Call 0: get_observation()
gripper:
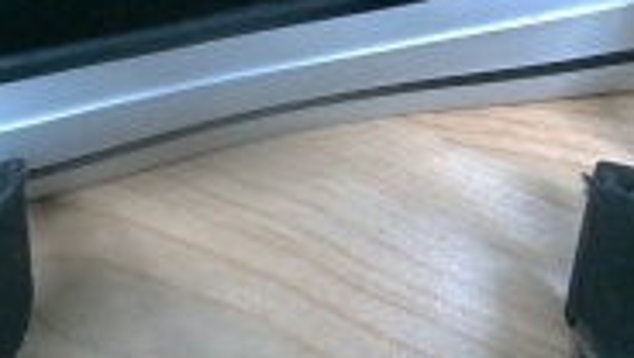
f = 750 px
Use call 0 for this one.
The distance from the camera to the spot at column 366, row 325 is 4.2 inches.
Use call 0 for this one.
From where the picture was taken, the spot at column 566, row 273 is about 4.5 inches away.
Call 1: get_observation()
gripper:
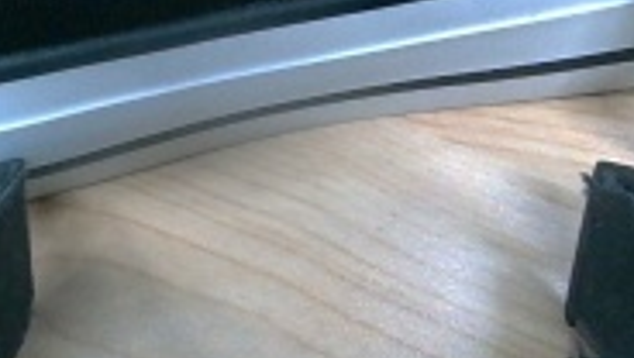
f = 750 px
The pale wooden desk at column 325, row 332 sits 4.1 inches from the camera.
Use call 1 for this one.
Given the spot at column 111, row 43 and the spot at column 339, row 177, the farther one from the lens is the spot at column 339, row 177.
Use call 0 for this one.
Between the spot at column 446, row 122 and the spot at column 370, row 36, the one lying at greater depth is the spot at column 446, row 122.
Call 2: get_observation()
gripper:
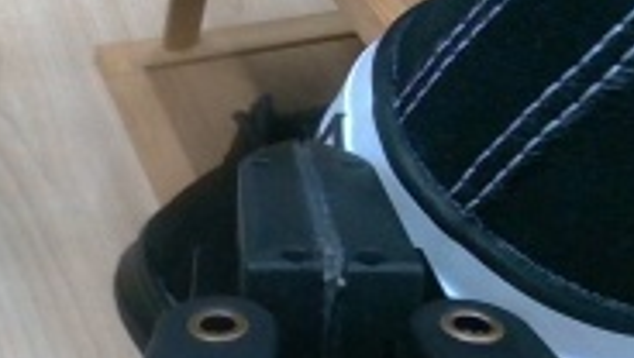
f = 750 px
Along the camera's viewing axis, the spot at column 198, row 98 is 15.5 inches out.
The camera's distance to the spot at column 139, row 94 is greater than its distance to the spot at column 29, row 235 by 2.1 inches.
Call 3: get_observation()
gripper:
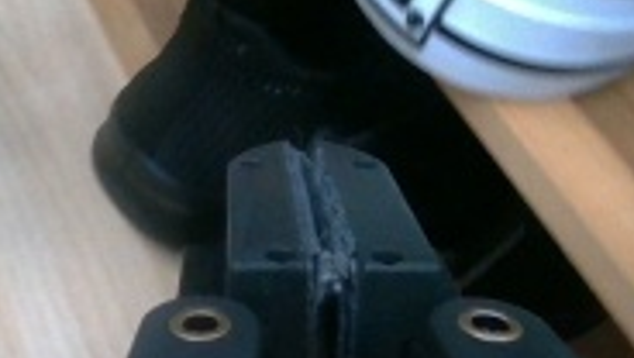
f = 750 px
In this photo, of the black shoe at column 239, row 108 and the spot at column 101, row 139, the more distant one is the spot at column 101, row 139.
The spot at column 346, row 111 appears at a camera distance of 10.7 inches.
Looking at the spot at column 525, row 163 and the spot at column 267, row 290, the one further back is the spot at column 525, row 163.
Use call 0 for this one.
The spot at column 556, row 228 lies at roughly 4.6 inches from the camera.
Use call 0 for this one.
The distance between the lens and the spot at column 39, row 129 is 3.5 inches.
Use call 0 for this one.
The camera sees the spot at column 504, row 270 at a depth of 4.4 inches.
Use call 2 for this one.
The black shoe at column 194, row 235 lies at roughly 10.1 inches from the camera.
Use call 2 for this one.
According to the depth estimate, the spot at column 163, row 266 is 10.5 inches from the camera.
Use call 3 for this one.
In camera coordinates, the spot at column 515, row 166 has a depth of 6.5 inches.
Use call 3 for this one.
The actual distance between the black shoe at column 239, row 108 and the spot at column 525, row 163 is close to 5.1 inches.
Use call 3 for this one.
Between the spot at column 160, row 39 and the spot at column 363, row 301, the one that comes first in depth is the spot at column 363, row 301.
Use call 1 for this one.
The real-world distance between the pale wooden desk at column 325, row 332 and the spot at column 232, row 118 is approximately 1.3 inches.
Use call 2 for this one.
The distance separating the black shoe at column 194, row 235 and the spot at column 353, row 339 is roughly 7.1 inches.
